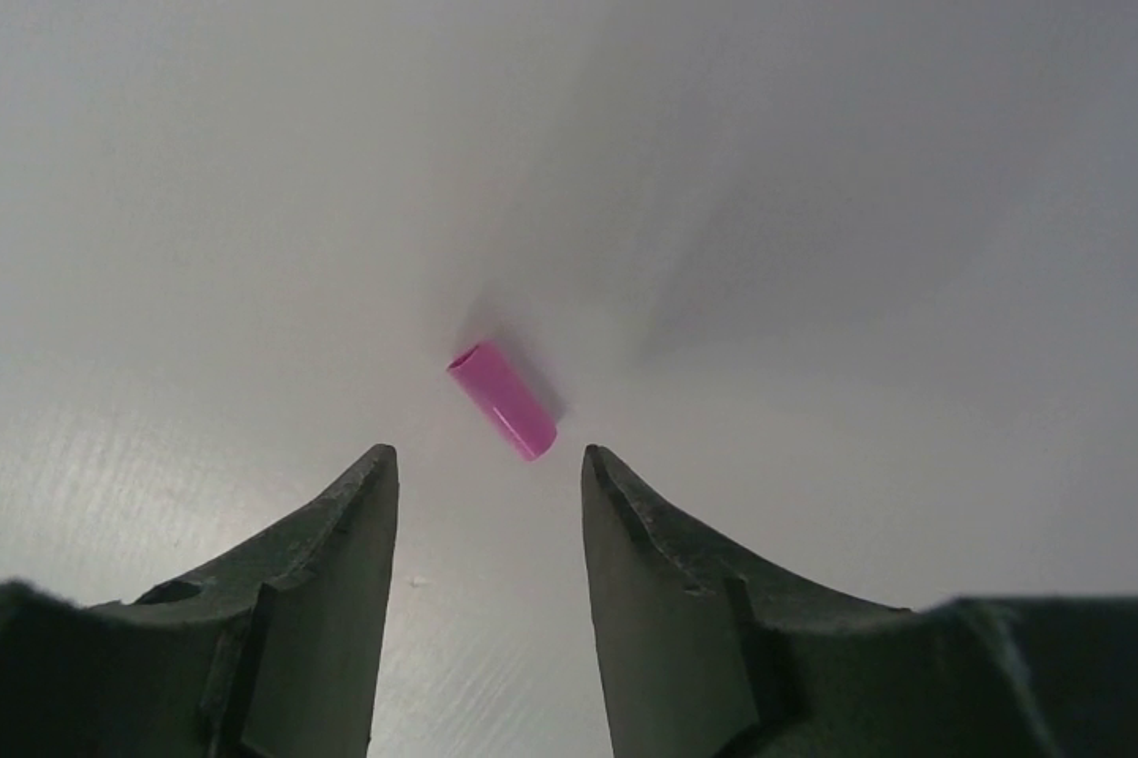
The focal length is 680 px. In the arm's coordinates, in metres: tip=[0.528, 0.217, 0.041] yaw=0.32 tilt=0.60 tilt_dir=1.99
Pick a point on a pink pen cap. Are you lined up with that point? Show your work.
Pink pen cap: pixel (489, 379)
Going straight down, the gripper lands at: (496, 421)
Offset right in the picture ~ -0.002 m
Offset up in the picture ~ 0.011 m
Picture right, in the arm's axes = (cos(yaw), sin(yaw)) = (cos(0.32), sin(0.32)) = (0.949, 0.315)
Picture up, in the arm's axes = (-sin(yaw), cos(yaw)) = (-0.315, 0.949)
Move = offset right * picture right + offset up * picture up = -0.002 * (0.949, 0.315) + 0.011 * (-0.315, 0.949) = (-0.005, 0.010) m
Goal = tip + move = (0.528, 0.217) + (-0.005, 0.010) = (0.523, 0.227) m
Distance to move = sqrt((-0.005)**2 + 0.010**2) = 0.011 m
Lined up (within 0.02 m)? 0.011 < 0.02, so yes
